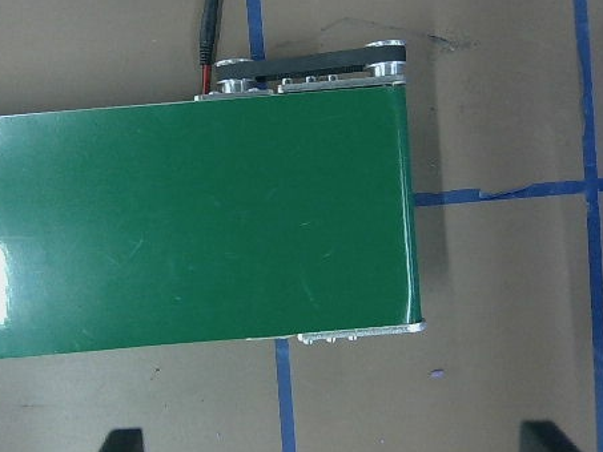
Say how far the surface at (96, 19) is from the surface at (209, 200). Round it. -> 17 cm
Estimate depth: the surface at (96, 19). Round it. -> 43 cm
depth of the surface at (249, 55)
Round it. -> 44 cm
what's the real distance the surface at (88, 281) to the surface at (249, 55)
Round it. -> 19 cm
Find the real distance, not the image one, between the surface at (276, 241) and the surface at (61, 103). Round it. -> 19 cm
What distance is the surface at (209, 200) from the camera at? Round it. -> 38 cm
Say the depth of the surface at (276, 241). Round it. -> 38 cm
Is the camera more than 90 cm away from the surface at (88, 281)? Write 1 for yes and 0 for no. -> 0
